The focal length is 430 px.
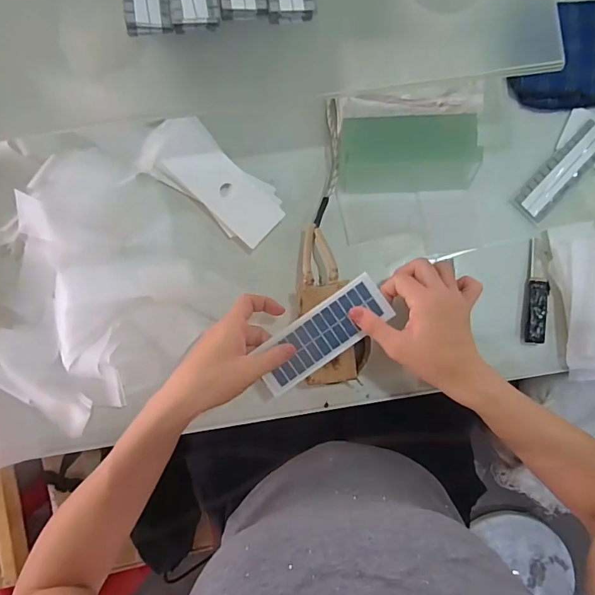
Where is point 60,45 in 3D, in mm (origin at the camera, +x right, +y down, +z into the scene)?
(-216, -230, 432)

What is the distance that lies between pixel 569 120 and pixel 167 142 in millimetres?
449

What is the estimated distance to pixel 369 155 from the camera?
0.478 m

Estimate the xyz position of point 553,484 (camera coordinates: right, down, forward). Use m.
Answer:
(0.238, 0.174, 0.374)

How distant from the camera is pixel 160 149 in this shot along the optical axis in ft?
1.600

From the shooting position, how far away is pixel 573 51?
495 millimetres

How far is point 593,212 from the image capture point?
1.578ft

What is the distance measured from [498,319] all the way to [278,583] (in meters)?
0.366

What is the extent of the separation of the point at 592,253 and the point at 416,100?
0.243 meters

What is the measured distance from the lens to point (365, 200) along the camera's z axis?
48.6cm

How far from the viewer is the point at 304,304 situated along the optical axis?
0.446 m

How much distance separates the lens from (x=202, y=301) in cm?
47.1

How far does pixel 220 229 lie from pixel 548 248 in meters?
0.366

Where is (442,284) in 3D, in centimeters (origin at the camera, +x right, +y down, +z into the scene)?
(13.9, -1.1, 40.5)

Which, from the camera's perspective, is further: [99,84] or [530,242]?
[530,242]

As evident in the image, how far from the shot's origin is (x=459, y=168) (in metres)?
0.462

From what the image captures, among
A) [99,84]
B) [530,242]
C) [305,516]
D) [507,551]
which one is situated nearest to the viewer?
[305,516]

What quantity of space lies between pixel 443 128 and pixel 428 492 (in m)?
0.382

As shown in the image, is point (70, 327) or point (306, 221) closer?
point (70, 327)

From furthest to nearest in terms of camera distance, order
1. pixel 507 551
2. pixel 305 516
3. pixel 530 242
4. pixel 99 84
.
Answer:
pixel 507 551, pixel 530 242, pixel 99 84, pixel 305 516

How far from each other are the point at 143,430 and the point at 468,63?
1.495 feet

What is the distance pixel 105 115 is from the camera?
1.458ft

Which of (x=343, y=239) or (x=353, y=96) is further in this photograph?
(x=343, y=239)
